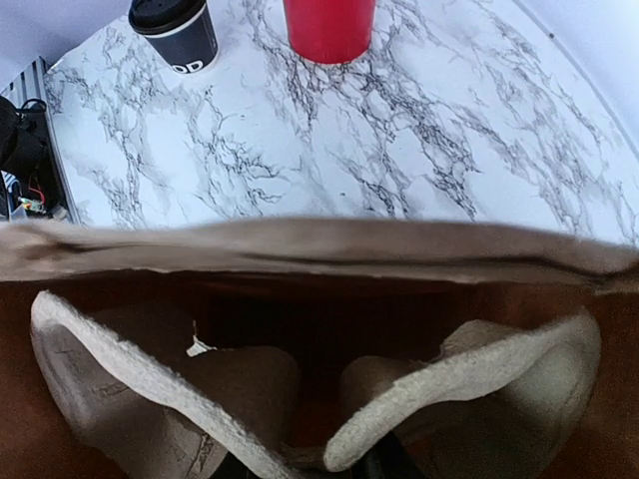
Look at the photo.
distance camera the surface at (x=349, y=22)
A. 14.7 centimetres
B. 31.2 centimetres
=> B
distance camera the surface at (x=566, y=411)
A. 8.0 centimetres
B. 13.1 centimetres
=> A
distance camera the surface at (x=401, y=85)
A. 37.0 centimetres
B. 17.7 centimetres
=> A
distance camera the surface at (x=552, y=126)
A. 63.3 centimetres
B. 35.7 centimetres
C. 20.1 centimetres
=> B
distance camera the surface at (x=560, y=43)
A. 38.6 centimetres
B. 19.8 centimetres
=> A
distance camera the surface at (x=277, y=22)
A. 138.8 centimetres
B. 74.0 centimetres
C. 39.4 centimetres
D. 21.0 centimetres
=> C
